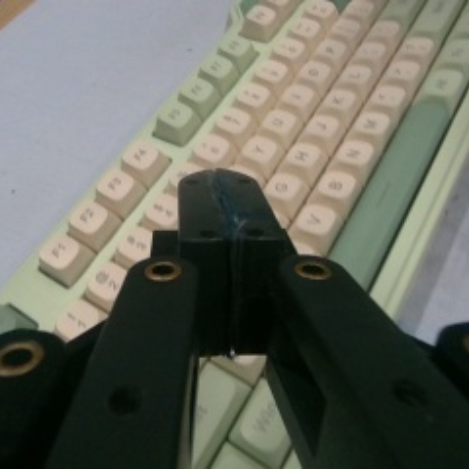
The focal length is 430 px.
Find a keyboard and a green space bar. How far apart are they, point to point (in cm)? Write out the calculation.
Keyboard: at (333, 102), depth ≈ 19.8 cm
Green space bar: at (366, 239), depth ≈ 15.8 cm
Gap across the image ≈ 6.3 cm
Depth gap = 19.8 - 15.8 = 4.0 cm
Total distance = √(gap across the image² + depth gap²) = √(6.3² + 4.0²) = 7.5 cm
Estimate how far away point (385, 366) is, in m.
0.056
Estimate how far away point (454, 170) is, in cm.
17.5
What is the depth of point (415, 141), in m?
0.177
